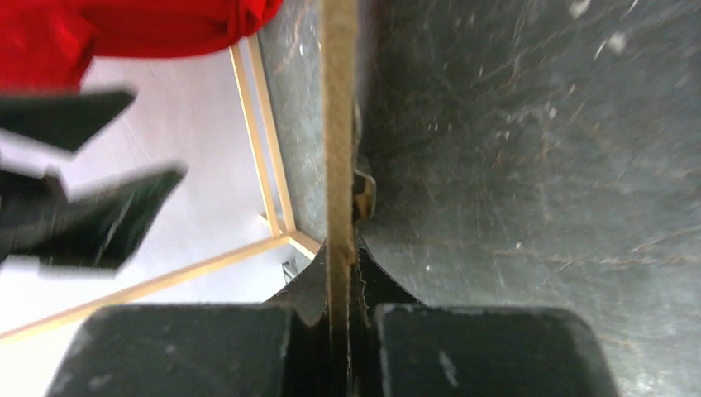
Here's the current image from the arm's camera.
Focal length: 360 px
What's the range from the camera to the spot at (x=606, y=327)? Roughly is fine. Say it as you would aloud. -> Eight inches
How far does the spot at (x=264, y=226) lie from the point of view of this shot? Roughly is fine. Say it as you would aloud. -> Twenty-eight inches
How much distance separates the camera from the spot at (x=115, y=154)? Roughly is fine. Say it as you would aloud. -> Twenty-two inches
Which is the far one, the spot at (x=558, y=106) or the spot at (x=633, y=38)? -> The spot at (x=558, y=106)
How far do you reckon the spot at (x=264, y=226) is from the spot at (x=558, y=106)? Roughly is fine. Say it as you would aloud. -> Twenty-four inches
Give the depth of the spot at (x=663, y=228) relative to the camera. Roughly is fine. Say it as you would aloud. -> Seven inches
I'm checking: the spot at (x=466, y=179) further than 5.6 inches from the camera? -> Yes
